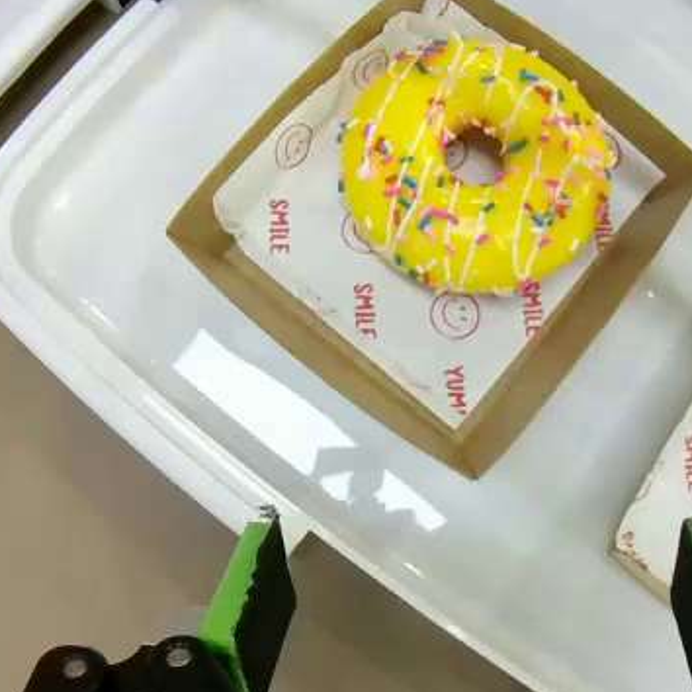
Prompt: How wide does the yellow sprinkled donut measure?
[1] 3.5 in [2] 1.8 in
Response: [1]

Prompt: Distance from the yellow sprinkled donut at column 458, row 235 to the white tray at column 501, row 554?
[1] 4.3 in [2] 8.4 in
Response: [1]

